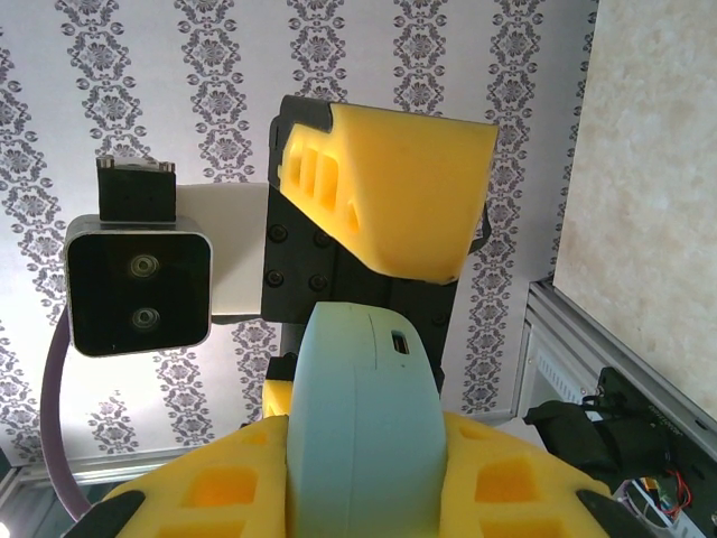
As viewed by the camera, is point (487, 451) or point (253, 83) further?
point (253, 83)

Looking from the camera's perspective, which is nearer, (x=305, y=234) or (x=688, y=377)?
(x=305, y=234)

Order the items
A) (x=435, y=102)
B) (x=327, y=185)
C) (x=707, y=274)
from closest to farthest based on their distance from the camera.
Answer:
1. (x=327, y=185)
2. (x=707, y=274)
3. (x=435, y=102)

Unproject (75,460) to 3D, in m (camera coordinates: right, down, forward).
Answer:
(-0.521, 0.343, 0.802)

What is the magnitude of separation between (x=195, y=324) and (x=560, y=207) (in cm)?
68.6

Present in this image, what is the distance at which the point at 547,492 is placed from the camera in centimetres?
6.8

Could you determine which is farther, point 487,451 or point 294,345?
point 294,345

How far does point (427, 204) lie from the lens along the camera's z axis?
84 millimetres

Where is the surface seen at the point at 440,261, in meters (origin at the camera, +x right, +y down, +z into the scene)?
(0.016, -0.002, 0.087)

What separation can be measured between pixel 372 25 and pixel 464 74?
142 mm

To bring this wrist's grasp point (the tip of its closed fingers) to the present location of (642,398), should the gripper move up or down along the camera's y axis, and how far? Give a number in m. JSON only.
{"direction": "down", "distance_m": 0.107}

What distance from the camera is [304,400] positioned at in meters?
0.078

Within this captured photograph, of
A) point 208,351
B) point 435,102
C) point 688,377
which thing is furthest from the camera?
point 208,351

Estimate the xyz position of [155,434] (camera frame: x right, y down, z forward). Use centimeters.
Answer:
(-37.2, 29.3, 79.9)

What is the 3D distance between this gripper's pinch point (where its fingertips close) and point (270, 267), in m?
0.077

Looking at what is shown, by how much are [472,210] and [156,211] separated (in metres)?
0.107

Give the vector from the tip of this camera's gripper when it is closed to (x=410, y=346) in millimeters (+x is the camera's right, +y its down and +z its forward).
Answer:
(10, -20, 2)

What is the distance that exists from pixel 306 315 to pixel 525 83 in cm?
60.1

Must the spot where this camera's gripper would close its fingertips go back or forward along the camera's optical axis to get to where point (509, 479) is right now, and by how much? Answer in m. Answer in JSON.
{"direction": "back", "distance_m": 0.023}

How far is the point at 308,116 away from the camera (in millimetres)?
107

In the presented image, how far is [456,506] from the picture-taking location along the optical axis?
66 millimetres

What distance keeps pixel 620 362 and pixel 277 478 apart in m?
0.582

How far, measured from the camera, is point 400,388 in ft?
0.271

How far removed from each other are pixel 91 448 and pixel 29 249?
15.39 inches

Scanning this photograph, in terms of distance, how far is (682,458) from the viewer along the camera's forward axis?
441mm

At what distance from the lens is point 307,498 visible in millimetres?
68

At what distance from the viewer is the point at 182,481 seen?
0.226 ft
